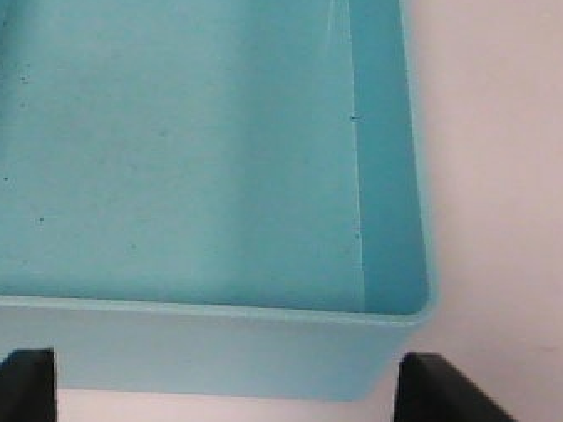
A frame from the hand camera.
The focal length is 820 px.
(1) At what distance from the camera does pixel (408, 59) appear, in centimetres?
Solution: About 36.7 centimetres from the camera.
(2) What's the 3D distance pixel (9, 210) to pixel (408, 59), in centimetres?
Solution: I'd say 21.5 centimetres.
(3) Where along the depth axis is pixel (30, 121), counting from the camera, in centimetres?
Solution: Roughly 45.8 centimetres.
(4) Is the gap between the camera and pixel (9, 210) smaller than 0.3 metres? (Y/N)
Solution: N
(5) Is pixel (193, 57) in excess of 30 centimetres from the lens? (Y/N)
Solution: Y
